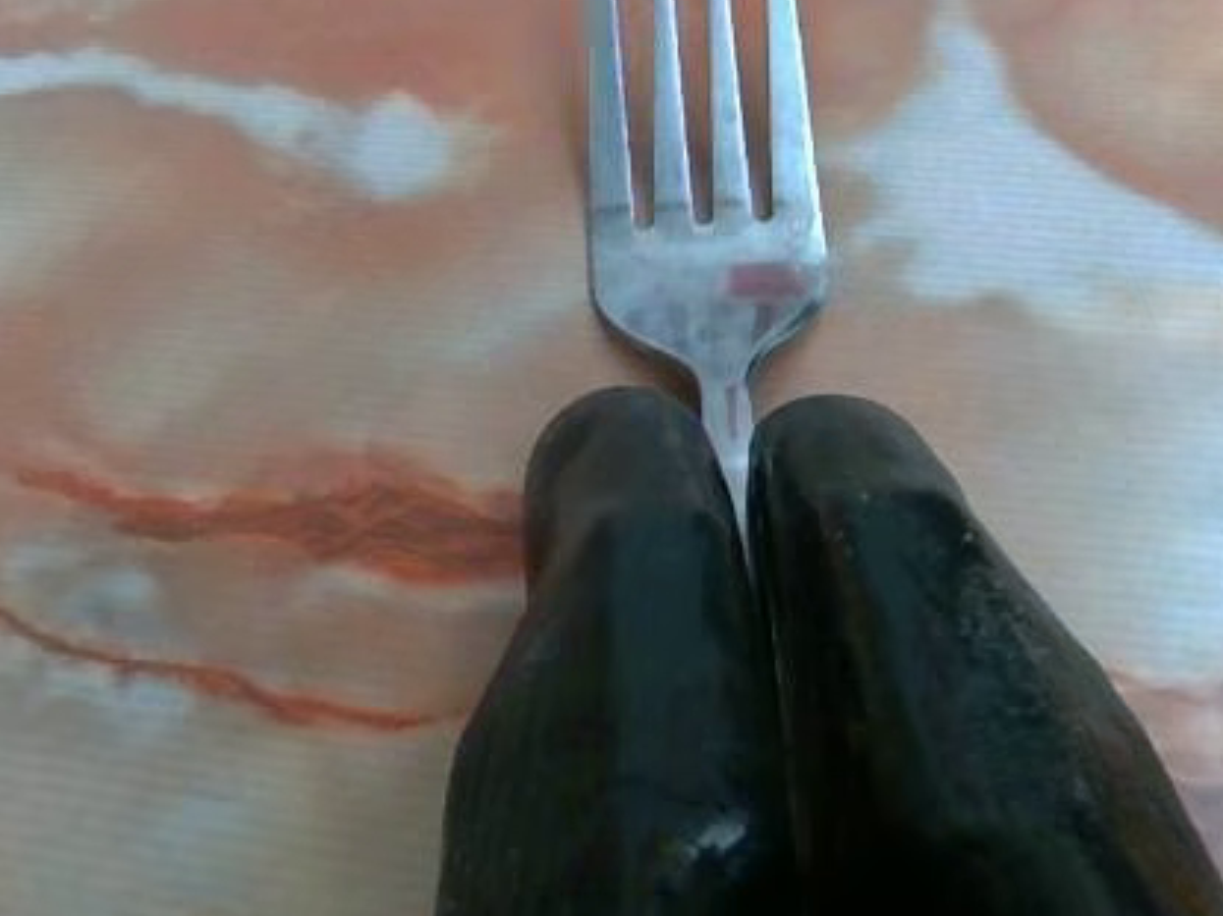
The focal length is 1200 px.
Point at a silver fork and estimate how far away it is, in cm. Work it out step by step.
Location: (714, 293)
Endpoints: (587, 217), (817, 205)
Span in the image = sqrt((817 - 587)**2 + (217 - 205)**2) = 230 px
Physical span ~ 2.5 cm
Distance from the camera = focal length * physical span / span in the image = 1200 * 2.5 / 230 = 13.0 cm
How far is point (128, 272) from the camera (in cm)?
13.4
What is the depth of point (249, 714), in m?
0.104
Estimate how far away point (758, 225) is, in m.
0.130
